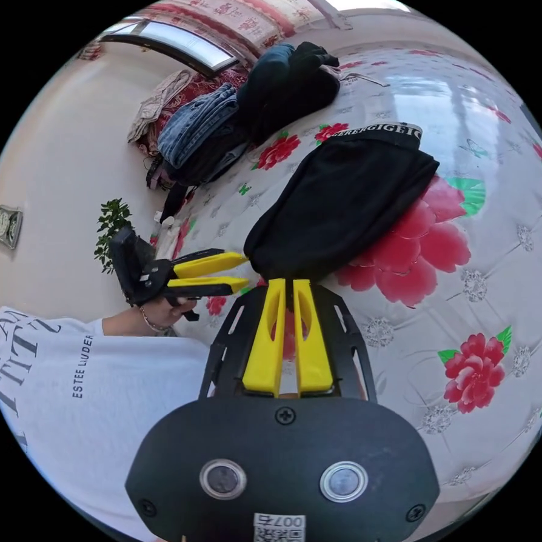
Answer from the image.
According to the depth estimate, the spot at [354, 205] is 215 millimetres from the camera.
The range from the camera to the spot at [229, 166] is 671 millimetres.
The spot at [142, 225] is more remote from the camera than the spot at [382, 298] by 1102 millimetres.
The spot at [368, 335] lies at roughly 174 millimetres from the camera.
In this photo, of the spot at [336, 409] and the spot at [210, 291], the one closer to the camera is the spot at [336, 409].
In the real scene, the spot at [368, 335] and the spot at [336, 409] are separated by 168 millimetres, point to point.
